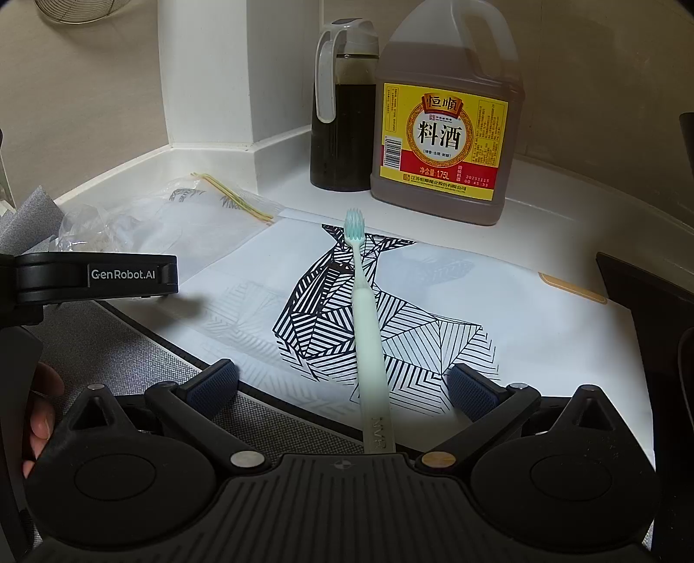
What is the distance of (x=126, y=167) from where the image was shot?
0.303 m

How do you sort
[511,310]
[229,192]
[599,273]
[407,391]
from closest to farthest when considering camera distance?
1. [407,391]
2. [511,310]
3. [599,273]
4. [229,192]

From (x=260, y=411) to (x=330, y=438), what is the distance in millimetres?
33

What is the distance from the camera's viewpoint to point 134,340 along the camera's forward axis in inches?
6.36

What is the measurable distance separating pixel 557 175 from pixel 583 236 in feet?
0.260

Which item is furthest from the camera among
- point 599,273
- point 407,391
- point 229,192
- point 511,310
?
point 229,192

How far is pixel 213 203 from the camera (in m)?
0.296

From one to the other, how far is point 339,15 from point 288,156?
20.6cm

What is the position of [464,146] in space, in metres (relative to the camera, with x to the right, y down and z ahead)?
(0.104, -0.121, 0.257)

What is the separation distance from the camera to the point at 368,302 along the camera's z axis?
0.582 feet

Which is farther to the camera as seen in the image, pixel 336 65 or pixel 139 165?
pixel 139 165

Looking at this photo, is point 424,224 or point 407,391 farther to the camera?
point 424,224

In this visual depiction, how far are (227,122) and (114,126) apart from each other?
5.55 inches

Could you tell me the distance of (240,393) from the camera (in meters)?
0.139

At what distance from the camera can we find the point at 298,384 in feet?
0.473

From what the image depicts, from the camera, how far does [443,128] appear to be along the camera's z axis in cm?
25.4

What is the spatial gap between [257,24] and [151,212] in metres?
0.223

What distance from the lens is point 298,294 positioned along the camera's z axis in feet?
0.626

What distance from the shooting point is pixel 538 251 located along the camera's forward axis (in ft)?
0.875

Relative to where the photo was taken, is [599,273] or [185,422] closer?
[185,422]

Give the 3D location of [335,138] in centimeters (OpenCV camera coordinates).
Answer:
(-1.0, -15.0, 31.4)

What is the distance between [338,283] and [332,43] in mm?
228

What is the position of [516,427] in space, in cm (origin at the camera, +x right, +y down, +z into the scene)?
(4.3, 3.6, 6.9)
